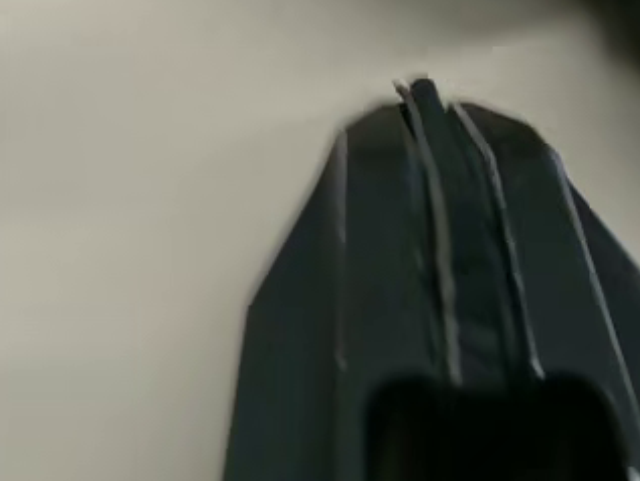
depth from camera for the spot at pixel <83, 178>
0.106m.
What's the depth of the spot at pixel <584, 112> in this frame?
0.104m.
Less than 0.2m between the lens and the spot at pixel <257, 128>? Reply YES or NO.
YES.
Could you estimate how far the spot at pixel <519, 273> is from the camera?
0.062m.
